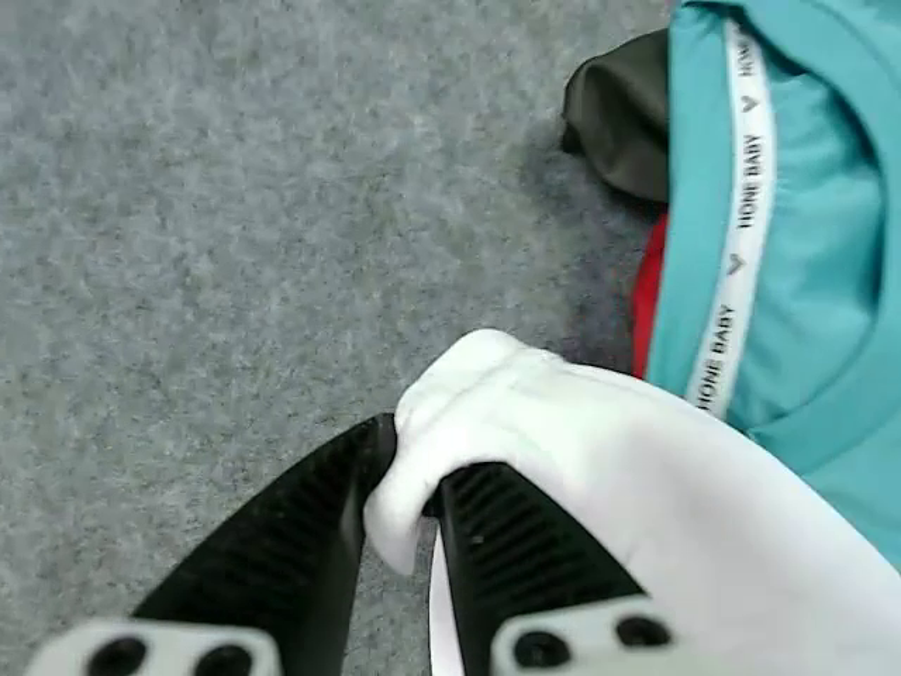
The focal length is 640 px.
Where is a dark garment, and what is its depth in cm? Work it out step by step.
Pixel: (621, 120)
Opposite edges: (614, 50), (616, 188)
Span in the image = sqrt((616 - 614)^2 + (188 - 50)^2) = 138 px
Actual span: about 4.0 cm
Depth = focal length * actual span / span in the image = 640 * 4.0 / 138 = 18.6 cm
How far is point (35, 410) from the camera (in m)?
0.201
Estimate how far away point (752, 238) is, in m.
0.174
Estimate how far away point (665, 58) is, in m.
0.192
